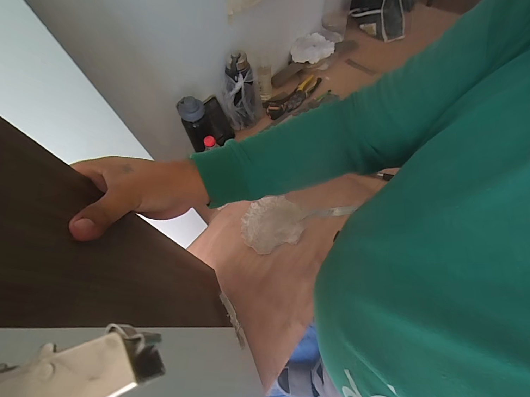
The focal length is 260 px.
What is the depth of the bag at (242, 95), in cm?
84.7
